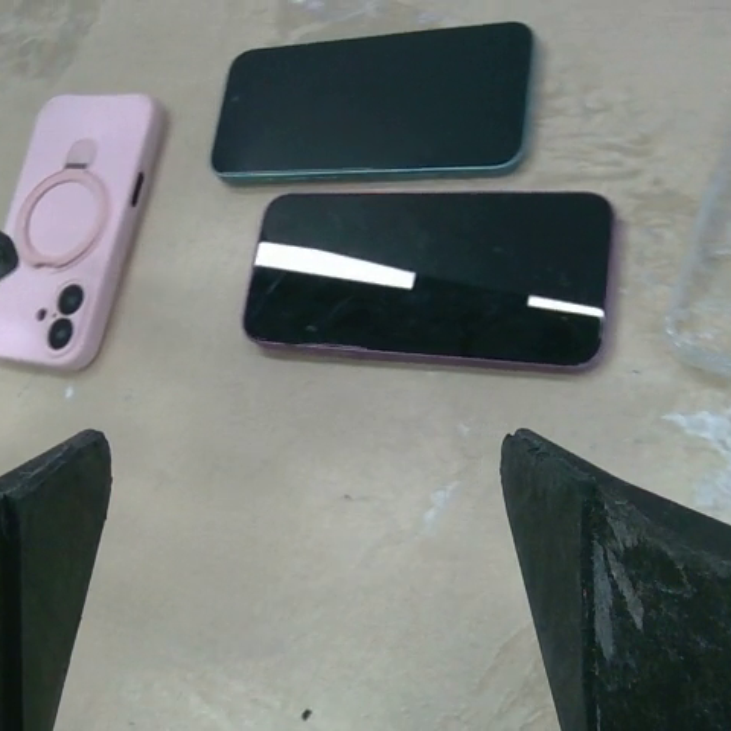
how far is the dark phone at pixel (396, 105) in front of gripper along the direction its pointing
19.3cm
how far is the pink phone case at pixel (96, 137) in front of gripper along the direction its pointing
23.5cm
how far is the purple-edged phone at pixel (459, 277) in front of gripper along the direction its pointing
11.1cm
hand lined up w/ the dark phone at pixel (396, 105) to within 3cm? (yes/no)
no
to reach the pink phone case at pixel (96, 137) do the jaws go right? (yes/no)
no
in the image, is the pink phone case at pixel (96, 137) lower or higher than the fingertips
higher
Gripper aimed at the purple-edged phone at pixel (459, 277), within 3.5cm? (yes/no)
no
